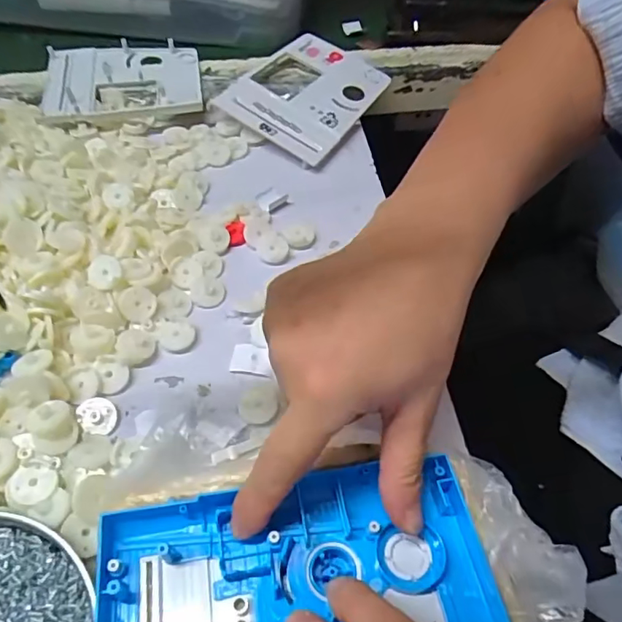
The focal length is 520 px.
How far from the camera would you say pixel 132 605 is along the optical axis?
0.22m

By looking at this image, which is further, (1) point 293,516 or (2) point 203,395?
(2) point 203,395

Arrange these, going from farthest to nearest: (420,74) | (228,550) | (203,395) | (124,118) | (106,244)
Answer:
(420,74) → (124,118) → (106,244) → (203,395) → (228,550)

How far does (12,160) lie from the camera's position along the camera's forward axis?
1.303 ft

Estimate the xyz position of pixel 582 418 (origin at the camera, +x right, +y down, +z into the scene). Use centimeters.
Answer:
(17.6, 7.0, 33.7)

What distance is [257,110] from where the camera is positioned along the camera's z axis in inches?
18.00

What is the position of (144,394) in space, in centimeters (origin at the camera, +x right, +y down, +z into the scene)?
(-10.2, 5.1, 31.3)

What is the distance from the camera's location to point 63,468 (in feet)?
0.91

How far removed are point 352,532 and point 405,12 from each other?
615mm

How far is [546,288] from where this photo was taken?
88.6cm

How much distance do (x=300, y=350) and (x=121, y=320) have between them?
17.4 centimetres

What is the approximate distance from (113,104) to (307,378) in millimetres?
407

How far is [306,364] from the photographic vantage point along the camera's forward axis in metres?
0.20

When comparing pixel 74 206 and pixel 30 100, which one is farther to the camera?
pixel 30 100

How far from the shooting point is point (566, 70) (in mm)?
291

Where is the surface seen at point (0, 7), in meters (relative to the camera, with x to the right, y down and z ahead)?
(-0.338, -0.329, 0.566)

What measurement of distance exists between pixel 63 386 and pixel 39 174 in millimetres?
184

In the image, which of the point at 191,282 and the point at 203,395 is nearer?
the point at 203,395

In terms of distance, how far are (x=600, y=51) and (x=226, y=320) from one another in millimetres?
267

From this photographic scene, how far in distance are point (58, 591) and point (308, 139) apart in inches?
14.49

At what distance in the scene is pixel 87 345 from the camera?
0.32 metres

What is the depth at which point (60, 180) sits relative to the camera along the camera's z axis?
1.292 feet

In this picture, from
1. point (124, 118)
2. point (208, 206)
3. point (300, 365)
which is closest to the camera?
point (300, 365)
